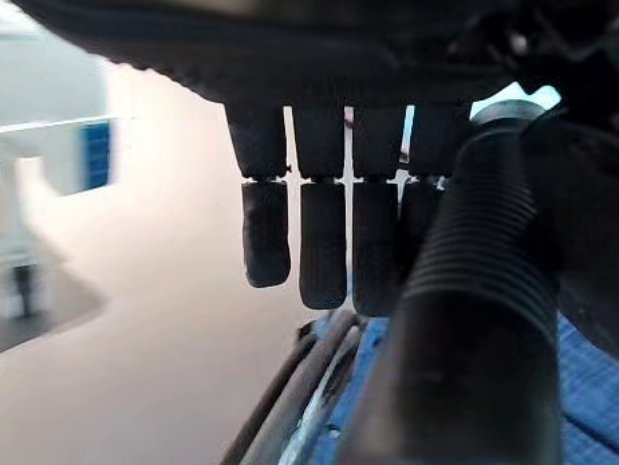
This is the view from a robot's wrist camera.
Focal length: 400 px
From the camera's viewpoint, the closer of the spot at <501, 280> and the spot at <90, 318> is the spot at <501, 280>.
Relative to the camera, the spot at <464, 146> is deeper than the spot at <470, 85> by 0.032 meters.
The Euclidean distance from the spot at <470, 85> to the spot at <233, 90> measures 0.039 meters.
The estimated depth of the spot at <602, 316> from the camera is 0.056 meters.
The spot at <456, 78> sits 0.059 meters from the camera.
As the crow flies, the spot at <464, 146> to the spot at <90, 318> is 0.539 meters.
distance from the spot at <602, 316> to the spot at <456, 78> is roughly 0.042 meters
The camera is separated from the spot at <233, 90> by 0.072 meters.
